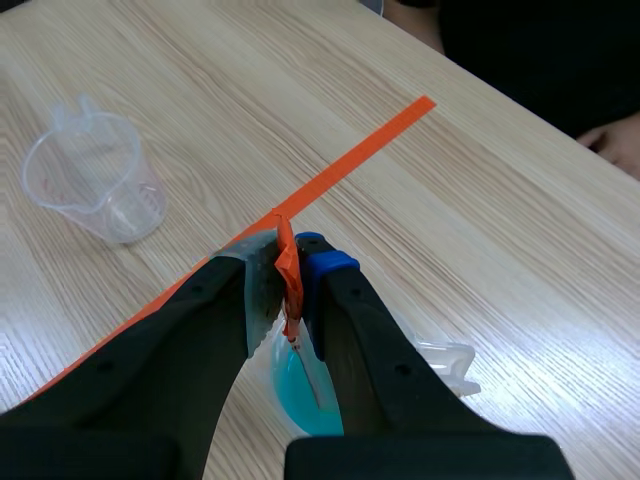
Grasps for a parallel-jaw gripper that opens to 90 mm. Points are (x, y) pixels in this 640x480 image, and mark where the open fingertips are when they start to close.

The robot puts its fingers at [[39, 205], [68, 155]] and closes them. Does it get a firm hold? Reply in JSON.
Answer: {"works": false, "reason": "finger_hits_object"}

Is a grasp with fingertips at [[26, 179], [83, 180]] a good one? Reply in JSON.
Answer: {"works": true}

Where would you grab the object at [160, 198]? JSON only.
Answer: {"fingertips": [[90, 179], [127, 116]]}

